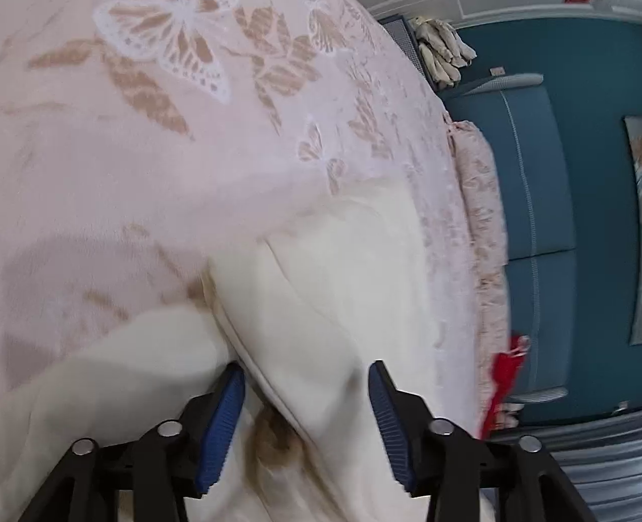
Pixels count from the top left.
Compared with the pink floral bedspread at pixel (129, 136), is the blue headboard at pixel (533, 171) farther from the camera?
yes
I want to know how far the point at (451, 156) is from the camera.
109.3cm
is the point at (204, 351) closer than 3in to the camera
no
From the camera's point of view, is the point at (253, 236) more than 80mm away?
yes
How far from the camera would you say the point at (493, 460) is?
6.0cm
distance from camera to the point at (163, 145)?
11.8cm
